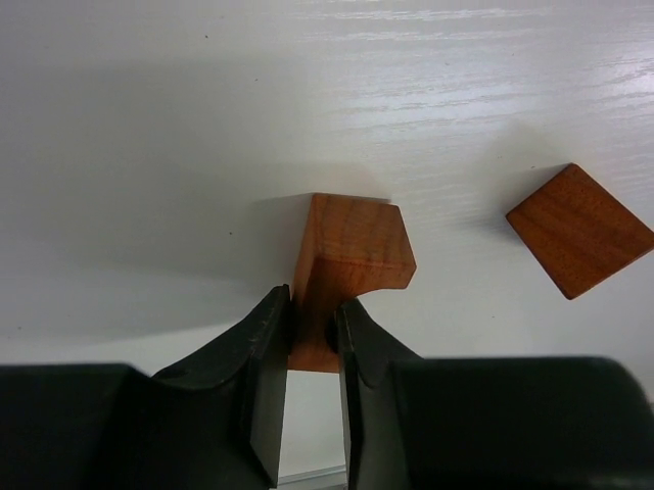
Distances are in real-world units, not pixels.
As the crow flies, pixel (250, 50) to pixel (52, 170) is 64 mm.
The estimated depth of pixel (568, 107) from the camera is 123 mm.
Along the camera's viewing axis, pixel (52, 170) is 108 mm out.
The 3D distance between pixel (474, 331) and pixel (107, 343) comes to 172 mm.
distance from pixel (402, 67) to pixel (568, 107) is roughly 58 mm
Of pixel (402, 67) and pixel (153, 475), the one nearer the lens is pixel (153, 475).
